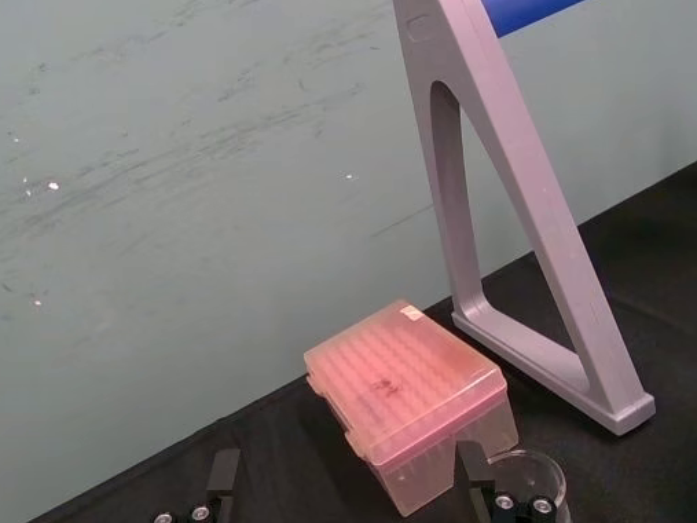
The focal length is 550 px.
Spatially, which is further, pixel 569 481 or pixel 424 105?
pixel 424 105

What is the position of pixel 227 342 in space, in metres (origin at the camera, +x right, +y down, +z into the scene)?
(-0.161, 0.107, 0.721)

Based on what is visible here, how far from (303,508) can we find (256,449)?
7.8 centimetres

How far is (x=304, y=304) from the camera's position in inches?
29.10

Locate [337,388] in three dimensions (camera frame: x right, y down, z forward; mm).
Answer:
(-7, 74, 319)

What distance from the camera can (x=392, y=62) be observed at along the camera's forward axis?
68.1 cm

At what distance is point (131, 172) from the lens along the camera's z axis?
61.8 centimetres

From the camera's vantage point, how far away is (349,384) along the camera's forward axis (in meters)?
0.317

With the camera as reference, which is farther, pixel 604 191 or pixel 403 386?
pixel 604 191

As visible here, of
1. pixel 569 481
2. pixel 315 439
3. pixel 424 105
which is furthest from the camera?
pixel 315 439

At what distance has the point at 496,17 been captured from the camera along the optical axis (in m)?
0.269

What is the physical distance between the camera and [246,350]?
733mm

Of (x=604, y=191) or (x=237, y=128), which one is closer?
(x=237, y=128)

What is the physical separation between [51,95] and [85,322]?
266 mm

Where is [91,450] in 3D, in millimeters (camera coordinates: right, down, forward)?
(-339, 250, 706)

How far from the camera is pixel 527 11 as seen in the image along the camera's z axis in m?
0.272

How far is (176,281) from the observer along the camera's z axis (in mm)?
673

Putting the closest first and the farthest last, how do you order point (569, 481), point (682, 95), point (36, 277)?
point (569, 481), point (36, 277), point (682, 95)

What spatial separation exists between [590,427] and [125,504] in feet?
1.033

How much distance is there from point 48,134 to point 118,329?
0.244 m

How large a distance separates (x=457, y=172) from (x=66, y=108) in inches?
17.96

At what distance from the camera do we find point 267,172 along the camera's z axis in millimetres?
670

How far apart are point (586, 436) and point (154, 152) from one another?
529mm
